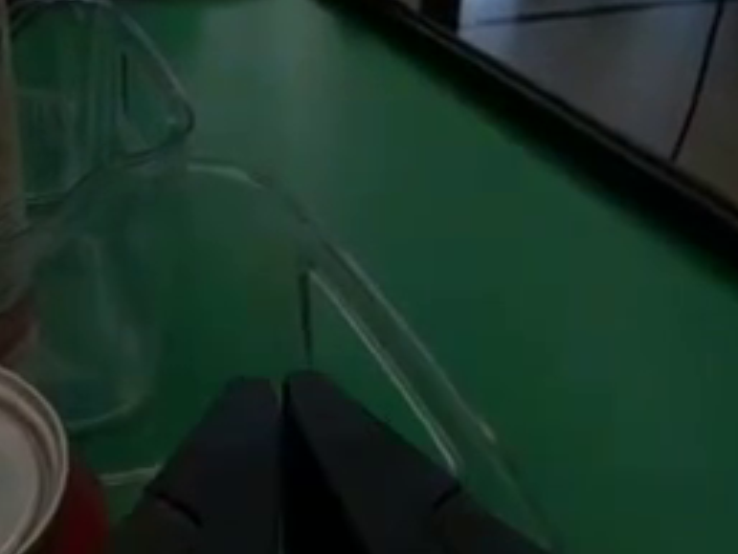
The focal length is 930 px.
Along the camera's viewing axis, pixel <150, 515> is 6.9 centimetres out.
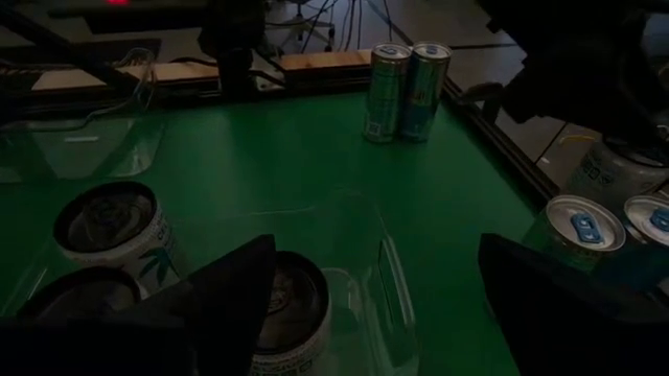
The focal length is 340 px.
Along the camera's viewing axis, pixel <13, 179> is 43.9 centimetres out.
